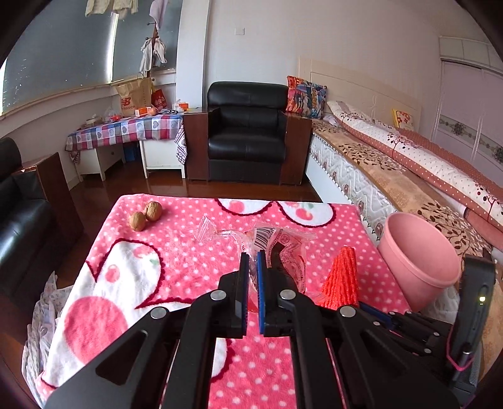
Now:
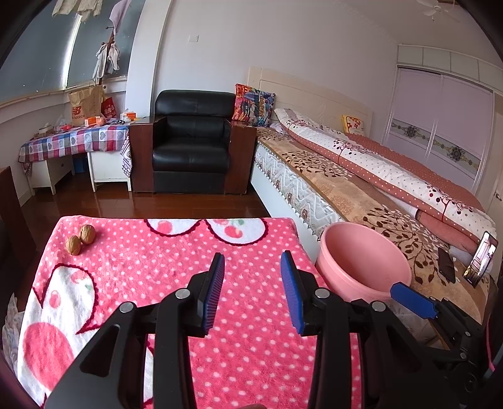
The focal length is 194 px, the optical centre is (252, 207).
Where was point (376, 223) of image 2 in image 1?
[429, 218]
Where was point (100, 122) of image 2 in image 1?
[152, 112]
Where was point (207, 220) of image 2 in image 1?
[279, 202]
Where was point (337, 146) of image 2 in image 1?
[391, 140]
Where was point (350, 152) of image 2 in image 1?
[403, 146]
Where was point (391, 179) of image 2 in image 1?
[442, 175]
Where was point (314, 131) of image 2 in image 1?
[368, 124]
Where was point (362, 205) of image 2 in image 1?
[417, 199]
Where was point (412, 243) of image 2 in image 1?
[461, 240]
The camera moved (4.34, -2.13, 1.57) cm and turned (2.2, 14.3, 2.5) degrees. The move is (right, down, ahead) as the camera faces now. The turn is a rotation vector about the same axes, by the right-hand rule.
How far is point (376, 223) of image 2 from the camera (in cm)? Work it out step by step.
Match in image 1: (429, 218)
Lens distortion: too large to triangulate
Depth ≈ 49.0 cm
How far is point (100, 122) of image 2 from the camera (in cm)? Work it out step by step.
Match in image 1: (152, 112)
Lens distortion: too large to triangulate
Depth ≈ 106.7 cm
